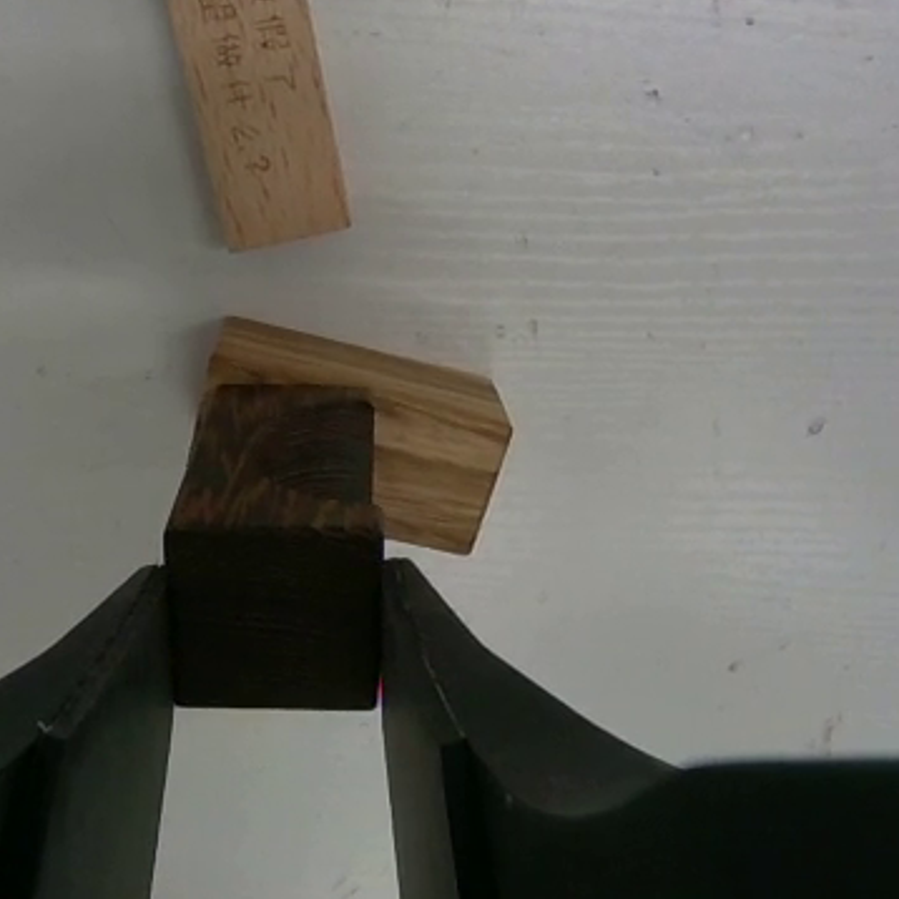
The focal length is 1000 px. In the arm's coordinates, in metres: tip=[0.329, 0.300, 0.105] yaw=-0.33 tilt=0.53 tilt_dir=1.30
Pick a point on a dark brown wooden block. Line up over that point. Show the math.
Dark brown wooden block: at (274, 561)
Spot straight below the gripper: (279, 582)
Error right in the picture ≈ 0.000 m
Error up in the picture ≈ 0.009 m
Picture right, in the arm's axes = (cos(yaw), sin(yaw)) = (cos(-0.33), sin(-0.33)) = (0.946, -0.324)
Picture up, in the arm's axes = (-sin(yaw), cos(yaw)) = (0.324, 0.946)
Move = error right × picture right + error up × picture up = 0.000 × (0.946, -0.324) + 0.009 × (0.324, 0.946) = (0.003, 0.009) m
New position = tip + move = (0.329, 0.300) + (0.003, 0.009) = (0.332, 0.309) m
Length of the move = √(0.003² + 0.009²) = 0.009 m
Lined up before the move (within 0.02 m)? 0.009 < 0.02, so yes
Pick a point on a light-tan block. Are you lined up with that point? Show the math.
Light-tan block: at (423, 448)
Spot straight below the gripper: (279, 582)
Error right in the picture ≈ 0.024 m
Error up in the picture ≈ 0.005 m
Picture right, in the arm's axes = (cos(yaw), sin(yaw)) = (cos(-0.33), sin(-0.33)) = (0.946, -0.324)
Picture up, in the arm's axes = (-sin(yaw), cos(yaw)) = (0.324, 0.946)
Move = error right × picture right + error up × picture up = 0.024 × (0.946, -0.324) + 0.005 × (0.324, 0.946) = (0.024, -0.003) m
New position = tip + move = (0.329, 0.300) + (0.024, -0.003) = (0.353, 0.297) m
Length of the move = √(0.024² + (-0.003)²) = 0.024 m
Lined up (within 0.02 m)? 0.024 ≥ 0.02, so no
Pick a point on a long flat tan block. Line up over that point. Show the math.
Long flat tan block: at (237, 33)
Spot straight below the gripper: (279, 582)
Error right in the picture ≈ -0.010 m
Error up in the picture ≈ 0.080 m
Picture right, in the arm's axes = (cos(yaw), sin(yaw)) = (cos(-0.33), sin(-0.33)) = (0.946, -0.324)
Picture up, in the arm's axes = (-sin(yaw), cos(yaw)) = (0.324, 0.946)
Move = error right × picture right + error up × picture up = -0.010 × (0.946, -0.324) + 0.080 × (0.324, 0.946) = (0.016, 0.079) m
New position = tip + move = (0.329, 0.300) + (0.016, 0.079) = (0.345, 0.379) m
Length of the move = √(0.016² + 0.079²) = 0.081 m
Lined up before the move (within 0.02 m)? 0.081 ≥ 0.02, so no
